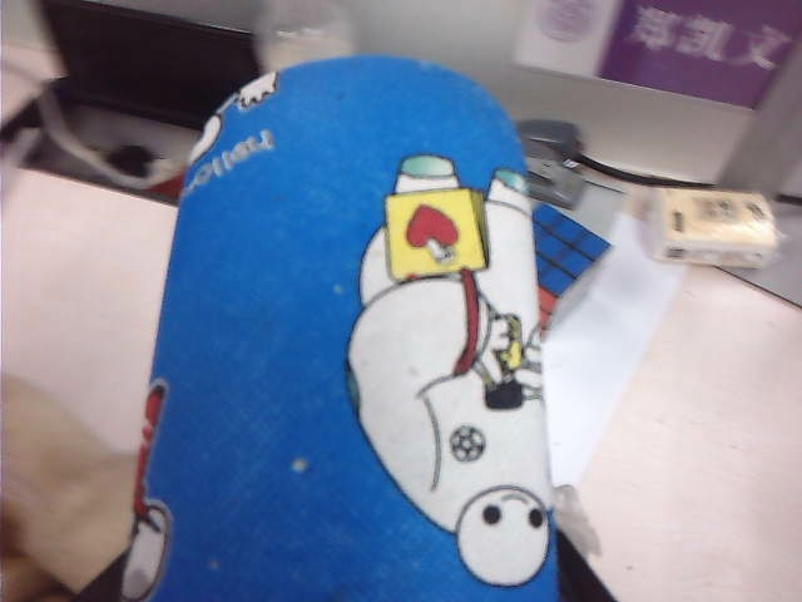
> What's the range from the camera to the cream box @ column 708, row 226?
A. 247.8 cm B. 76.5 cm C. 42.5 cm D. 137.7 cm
C.
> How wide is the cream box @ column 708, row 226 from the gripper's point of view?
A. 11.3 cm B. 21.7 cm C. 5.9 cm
C.
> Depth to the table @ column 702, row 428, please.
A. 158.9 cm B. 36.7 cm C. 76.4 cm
B.
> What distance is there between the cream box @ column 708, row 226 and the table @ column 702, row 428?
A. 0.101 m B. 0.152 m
B.
